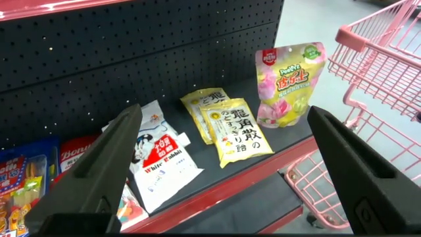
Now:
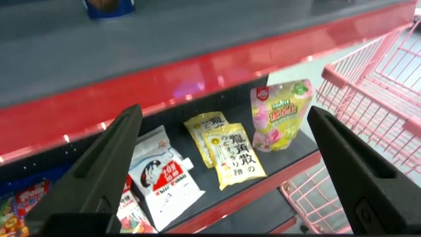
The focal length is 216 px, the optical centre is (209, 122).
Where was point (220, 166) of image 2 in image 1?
[221, 142]
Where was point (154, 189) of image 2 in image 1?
[144, 165]
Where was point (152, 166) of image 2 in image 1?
[142, 140]
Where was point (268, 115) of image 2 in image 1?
[276, 83]
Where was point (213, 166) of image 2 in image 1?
[213, 142]
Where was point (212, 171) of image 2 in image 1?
[212, 147]
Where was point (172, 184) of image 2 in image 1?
[165, 160]
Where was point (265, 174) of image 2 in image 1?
[272, 151]
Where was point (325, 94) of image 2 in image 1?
[340, 61]
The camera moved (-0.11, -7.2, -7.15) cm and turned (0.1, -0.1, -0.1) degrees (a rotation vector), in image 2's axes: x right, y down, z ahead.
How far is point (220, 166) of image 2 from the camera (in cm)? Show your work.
Same point in image 1: (221, 142)
Lens distortion: small
Corrected for the turn = (221, 142) rotated by (-0.1, 0.1, 0.1) degrees = (221, 142)
Parallax in y = 142 - 166 = -24 px
Pixels from centre = 142 - 122 = 20 px
Depth = (focal length × move down - pixels from centre × move ahead) / parallax = (216 × (-7.2) - 20 × (-7.15)) / (-24) = (-1555.2 - (-143)) / (-24) = -1412.2 / (-24) = 58.8 cm
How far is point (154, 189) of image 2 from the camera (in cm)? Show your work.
Same point in image 1: (144, 165)
Lens distortion: small
Corrected for the turn = (144, 165) rotated by (-0.1, 0.1, 0.1) degrees = (144, 165)
Parallax in y = 165 - 189 = -24 px
Pixels from centre = 165 - 122 = 43 px
Depth = (focal length × move down - pixels from centre × move ahead) / parallax = (216 × (-7.2) - 43 × (-7.15)) / (-24) = (-1555.2 - (-307.45)) / (-24) = -1247.75 / (-24) = 52.0 cm
